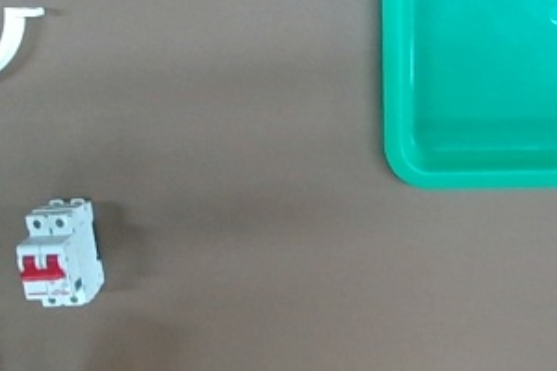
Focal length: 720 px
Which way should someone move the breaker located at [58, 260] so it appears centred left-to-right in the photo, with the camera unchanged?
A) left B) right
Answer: B)
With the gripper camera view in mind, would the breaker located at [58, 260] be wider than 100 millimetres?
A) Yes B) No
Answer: B)
